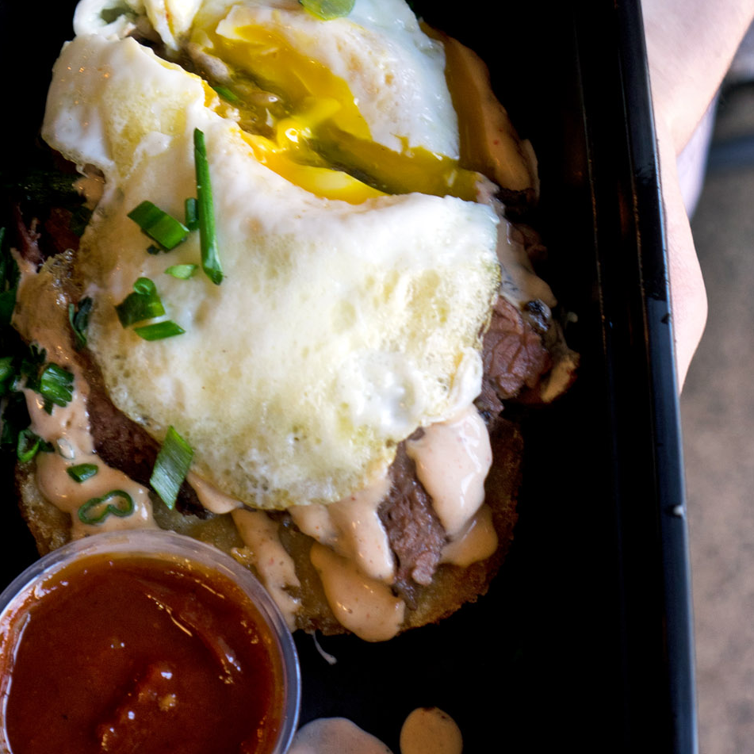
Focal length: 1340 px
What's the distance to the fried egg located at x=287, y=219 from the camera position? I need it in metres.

That's 0.248 m.

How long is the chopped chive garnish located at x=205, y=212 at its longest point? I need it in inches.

About 1.2 in.

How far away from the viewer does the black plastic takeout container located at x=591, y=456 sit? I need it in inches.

Around 9.9 in.

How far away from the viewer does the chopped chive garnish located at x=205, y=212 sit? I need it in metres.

It's roughly 0.248 m from the lens.

